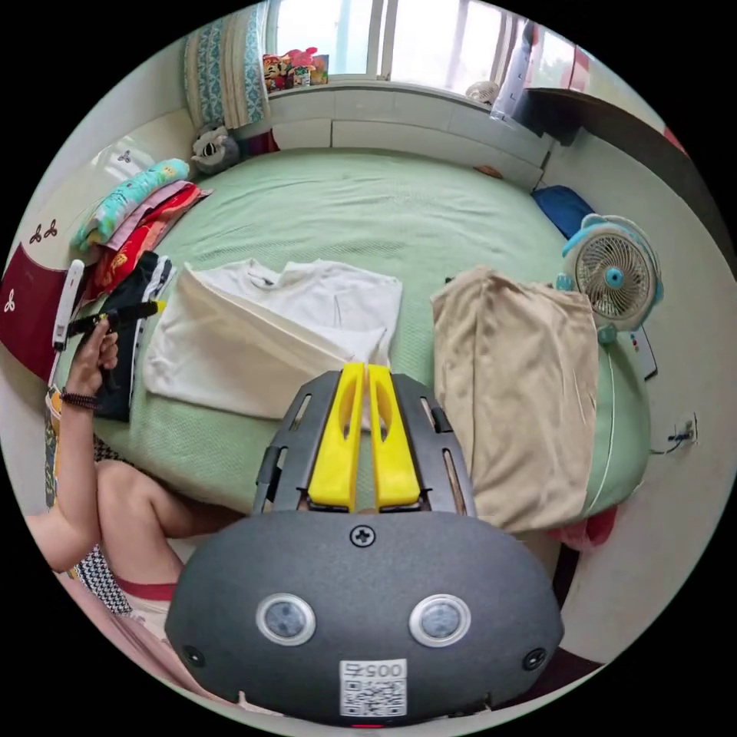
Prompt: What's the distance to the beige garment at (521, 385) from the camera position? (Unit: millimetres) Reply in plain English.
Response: It's about 222 mm away.

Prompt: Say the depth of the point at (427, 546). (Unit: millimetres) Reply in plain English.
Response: Roughly 42 mm.

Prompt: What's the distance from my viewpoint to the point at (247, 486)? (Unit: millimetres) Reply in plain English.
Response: Its depth is about 259 mm.

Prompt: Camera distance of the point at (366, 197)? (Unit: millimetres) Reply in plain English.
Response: Maybe 566 mm.

